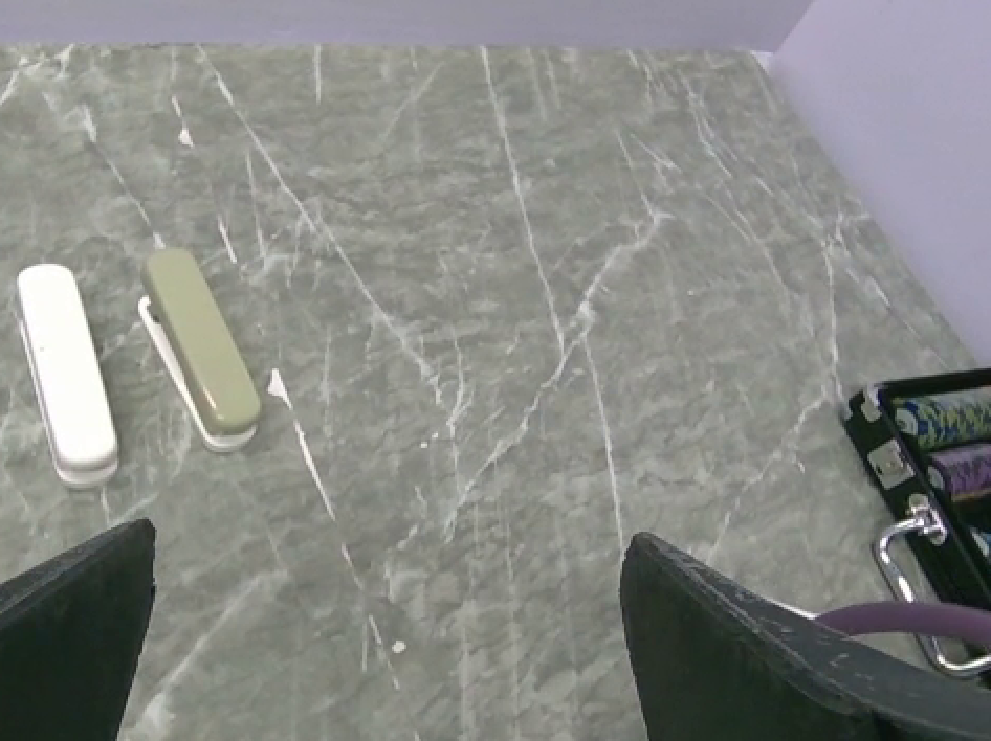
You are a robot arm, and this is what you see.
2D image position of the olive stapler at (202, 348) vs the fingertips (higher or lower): higher
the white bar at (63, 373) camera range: 15.2in
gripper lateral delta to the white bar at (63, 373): 6.5in to the left
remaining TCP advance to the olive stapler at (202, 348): 8.8in
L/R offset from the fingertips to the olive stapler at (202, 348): 4.2in to the left
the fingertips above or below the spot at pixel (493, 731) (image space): above
